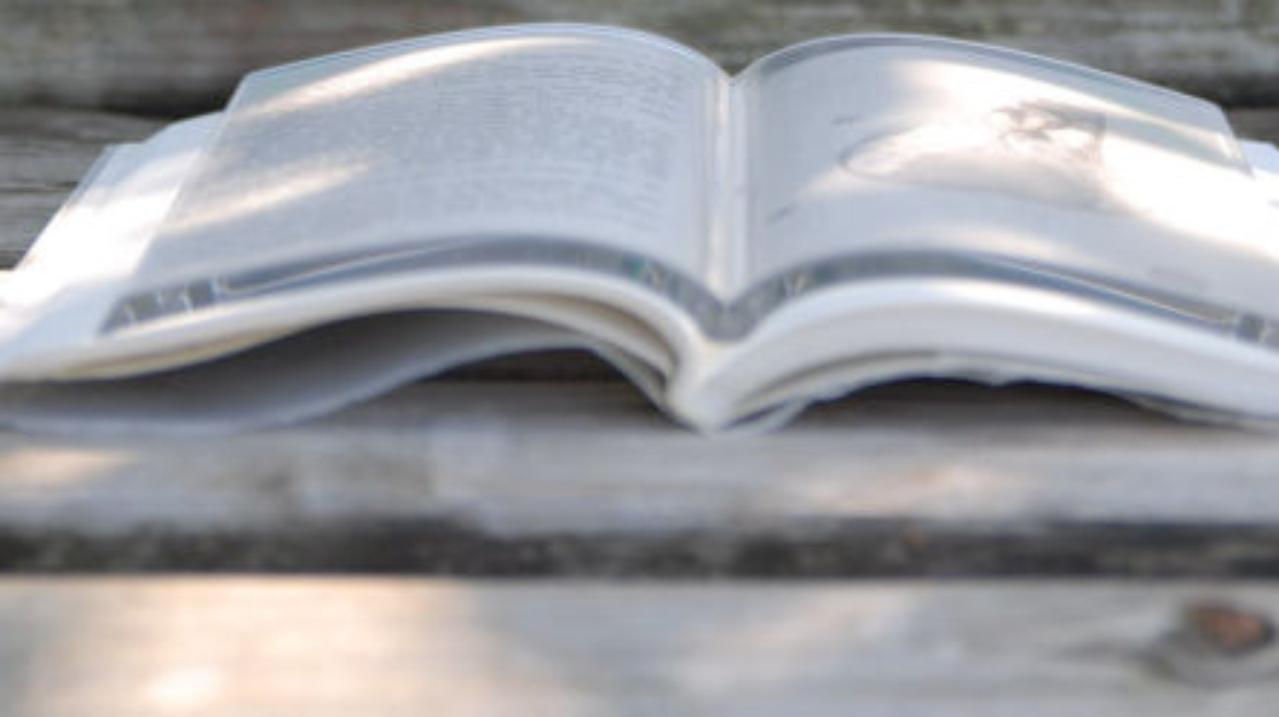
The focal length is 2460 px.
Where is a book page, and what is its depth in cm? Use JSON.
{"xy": [450, 165], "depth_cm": 49.6}
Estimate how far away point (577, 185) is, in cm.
48.6
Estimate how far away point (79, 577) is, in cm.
42.7
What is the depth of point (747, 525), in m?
0.44
